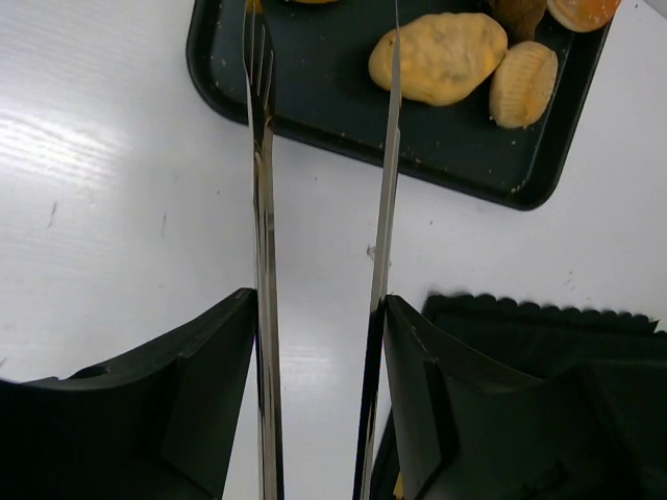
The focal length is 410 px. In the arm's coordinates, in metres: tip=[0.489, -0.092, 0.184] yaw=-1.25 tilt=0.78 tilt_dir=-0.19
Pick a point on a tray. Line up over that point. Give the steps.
Tray: pixel (329, 104)
Spot straight below the gripper: (227, 230)
Error right in the picture ≈ 0.079 m
Error up in the picture ≈ 0.091 m
Picture right, in the arm's axes = (cos(yaw), sin(yaw)) = (cos(-1.25), sin(-1.25)) = (0.315, -0.949)
Picture up, in the arm's axes = (-sin(yaw), cos(yaw)) = (0.949, 0.315)
Move = error right · picture right + error up · picture up = 0.079 · (0.315, -0.949) + 0.091 · (0.949, 0.315) = (0.111, -0.046) m
Target = tip + move = (0.489, -0.092) + (0.111, -0.046) = (0.600, -0.138) m
Distance to move = √(0.111² + (-0.046)²) = 0.120 m
Lined up to begin with (within 0.02 m)? 0.120 ≥ 0.02, so no
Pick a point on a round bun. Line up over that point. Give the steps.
Round bun: pixel (582, 16)
Spot straight below the gripper: (227, 230)
Error right in the picture ≈ 0.293 m
Error up in the picture ≈ 0.169 m
Picture right, in the arm's axes = (cos(yaw), sin(yaw)) = (cos(-1.25), sin(-1.25)) = (0.315, -0.949)
Picture up, in the arm's axes = (-sin(yaw), cos(yaw)) = (0.949, 0.315)
Move = error right · picture right + error up · picture up = 0.293 · (0.315, -0.949) + 0.169 · (0.949, 0.315) = (0.253, -0.225) m
Target = tip + move = (0.489, -0.092) + (0.253, -0.225) = (0.742, -0.317) m
Distance to move = √(0.253² + (-0.225)²) = 0.339 m
Lined up to begin with (within 0.02 m)? 0.339 ≥ 0.02, so no
